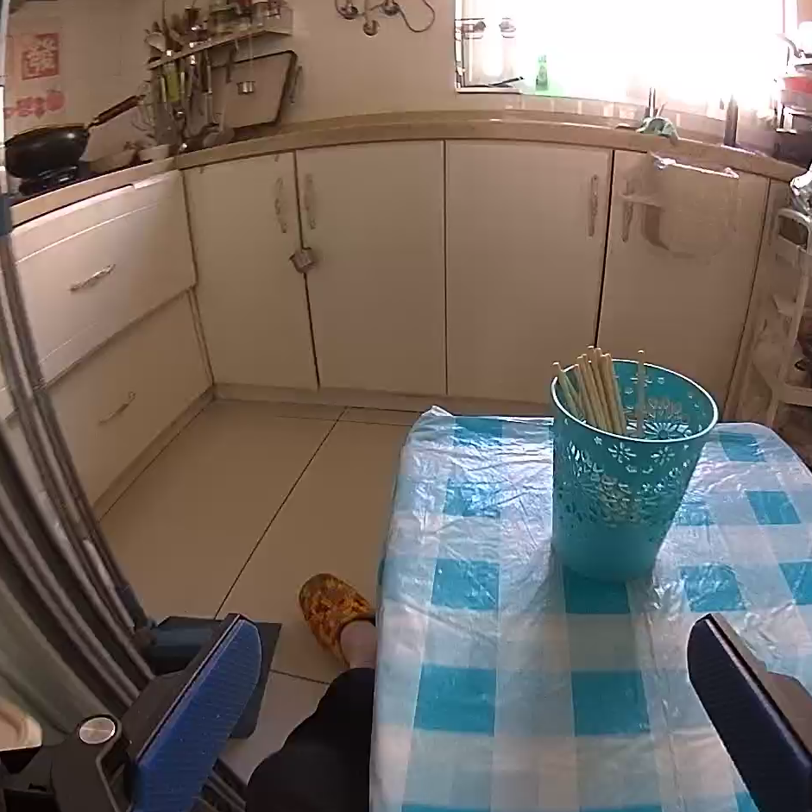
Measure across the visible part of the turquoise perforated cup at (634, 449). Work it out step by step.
Actual size ~ 18.9 cm
Opposite edges: (634, 361), (635, 577)
Apparent size = sqrt((635 - 634)**2 + (577 - 361)**2) = 216 px
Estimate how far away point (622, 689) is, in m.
0.359
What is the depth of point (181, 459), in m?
1.302
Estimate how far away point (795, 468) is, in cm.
57.3
